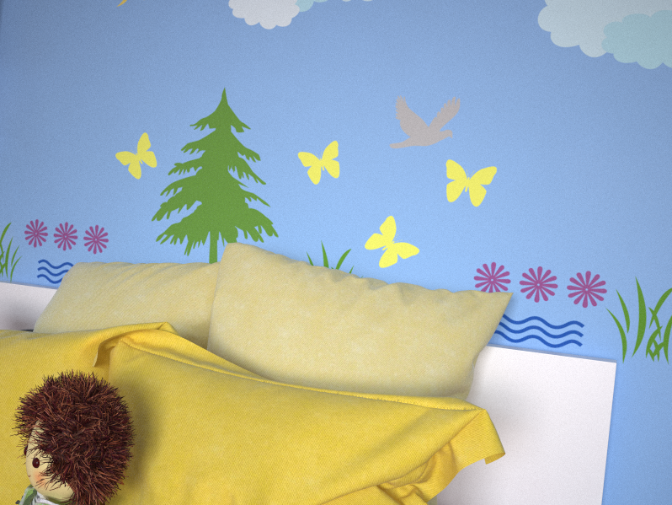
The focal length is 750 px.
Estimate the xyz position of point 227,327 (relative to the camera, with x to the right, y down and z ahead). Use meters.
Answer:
(-0.20, 0.14, 1.40)

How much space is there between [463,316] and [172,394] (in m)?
0.57

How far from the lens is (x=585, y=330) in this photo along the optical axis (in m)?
1.51

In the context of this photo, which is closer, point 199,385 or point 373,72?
point 199,385

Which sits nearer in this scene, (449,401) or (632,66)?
(449,401)

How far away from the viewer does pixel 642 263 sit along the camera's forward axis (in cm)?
147

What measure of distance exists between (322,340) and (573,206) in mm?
604

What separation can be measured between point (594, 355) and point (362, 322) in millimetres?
509

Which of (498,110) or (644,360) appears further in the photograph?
(498,110)

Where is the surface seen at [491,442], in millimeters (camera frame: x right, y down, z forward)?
(210, 256, 995)

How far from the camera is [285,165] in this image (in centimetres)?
176

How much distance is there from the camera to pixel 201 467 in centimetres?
100

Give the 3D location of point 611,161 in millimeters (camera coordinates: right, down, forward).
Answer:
(558, -184, 1500)

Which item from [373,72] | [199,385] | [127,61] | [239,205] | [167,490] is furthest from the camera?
[127,61]

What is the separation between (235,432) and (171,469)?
4.0 inches

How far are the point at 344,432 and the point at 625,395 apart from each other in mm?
733

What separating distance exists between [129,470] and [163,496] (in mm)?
116

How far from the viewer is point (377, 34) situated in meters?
1.69

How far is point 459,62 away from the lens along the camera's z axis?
1617 millimetres

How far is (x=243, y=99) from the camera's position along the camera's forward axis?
180cm

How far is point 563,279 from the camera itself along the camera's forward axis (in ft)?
5.01

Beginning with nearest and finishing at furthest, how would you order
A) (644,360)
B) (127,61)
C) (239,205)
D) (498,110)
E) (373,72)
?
1. (644,360)
2. (498,110)
3. (373,72)
4. (239,205)
5. (127,61)

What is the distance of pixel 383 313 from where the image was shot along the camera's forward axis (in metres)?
1.37
